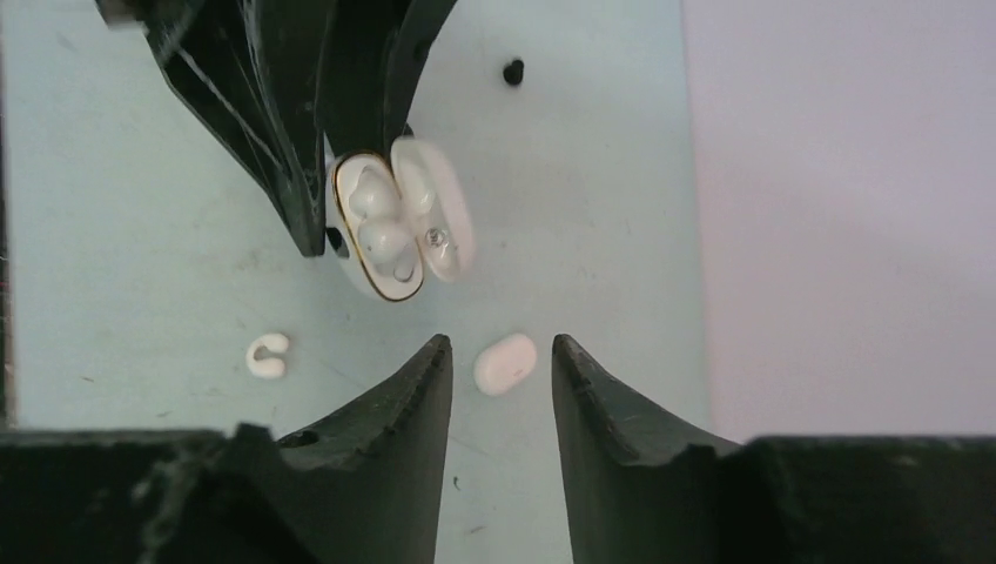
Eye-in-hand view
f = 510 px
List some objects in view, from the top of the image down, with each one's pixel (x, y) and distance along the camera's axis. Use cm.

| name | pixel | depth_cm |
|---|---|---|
| small black object | [512, 73] | 46.3 |
| white c-shaped object | [275, 343] | 30.5 |
| white oval object | [504, 364] | 42.0 |

